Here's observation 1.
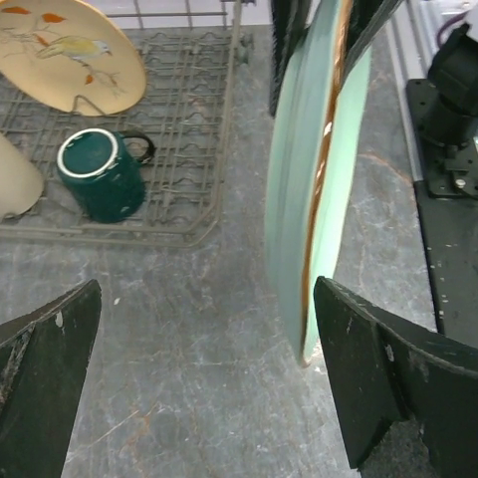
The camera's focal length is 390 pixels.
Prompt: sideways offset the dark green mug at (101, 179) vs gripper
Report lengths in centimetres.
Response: 11.8 cm left

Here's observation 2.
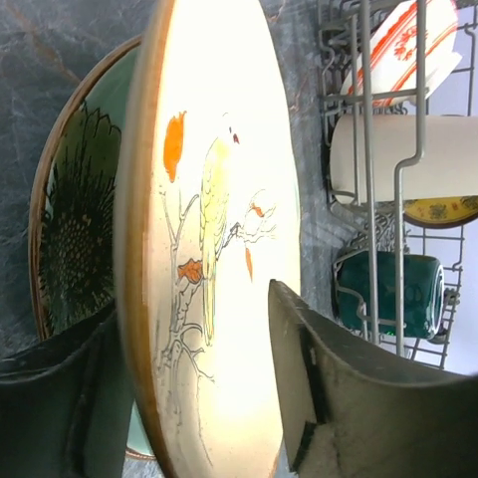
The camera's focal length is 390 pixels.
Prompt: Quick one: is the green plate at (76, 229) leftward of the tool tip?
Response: yes

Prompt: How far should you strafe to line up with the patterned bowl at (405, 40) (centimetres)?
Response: 15.2 cm right

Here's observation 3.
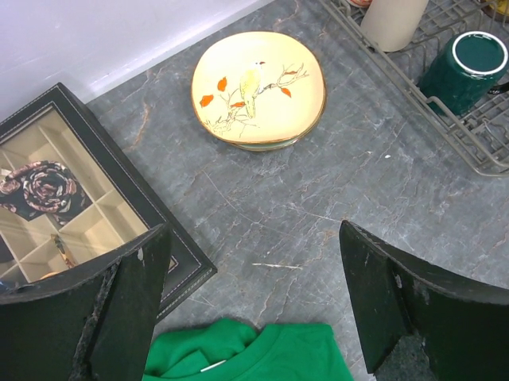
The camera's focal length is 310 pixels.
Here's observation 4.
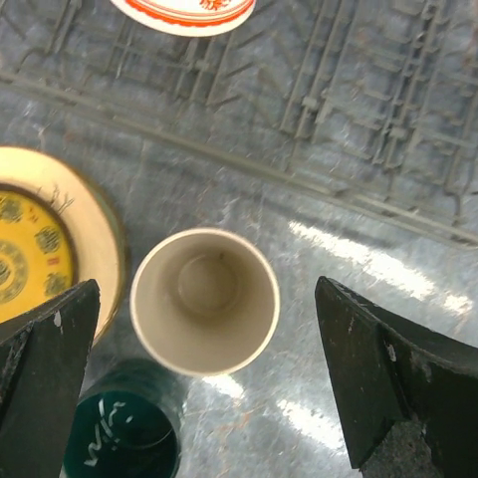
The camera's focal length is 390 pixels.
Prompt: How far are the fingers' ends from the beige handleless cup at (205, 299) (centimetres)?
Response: 20.9 cm

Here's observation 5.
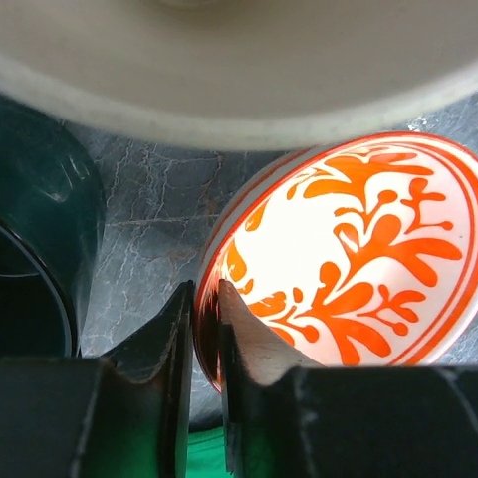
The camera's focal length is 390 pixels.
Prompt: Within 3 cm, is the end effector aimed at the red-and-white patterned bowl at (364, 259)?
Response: no

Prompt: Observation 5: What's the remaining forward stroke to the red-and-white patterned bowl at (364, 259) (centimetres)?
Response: 2.2 cm

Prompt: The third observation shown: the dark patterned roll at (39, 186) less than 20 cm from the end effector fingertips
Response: no

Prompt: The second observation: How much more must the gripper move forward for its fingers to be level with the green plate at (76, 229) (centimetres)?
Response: 1.1 cm

